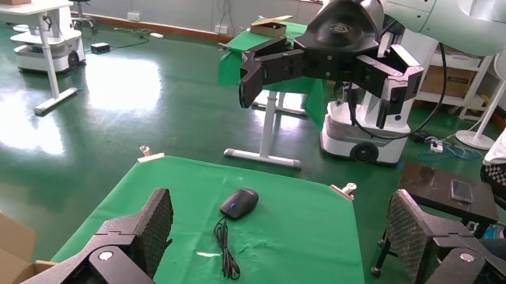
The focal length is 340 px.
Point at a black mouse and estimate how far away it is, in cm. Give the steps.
Pixel: (239, 205)
Edge pixels: (231, 194), (249, 212)
Apparent size = sqrt((249 - 231)^2 + (212 - 194)^2) = 25 px
Physical size ≈ 6.3 cm
Depth = focal length * physical size / apparent size = 340 * 6.3 / 25 = 85.7 cm
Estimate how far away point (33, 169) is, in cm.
204.7
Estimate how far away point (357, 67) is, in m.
0.34
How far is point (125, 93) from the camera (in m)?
3.15
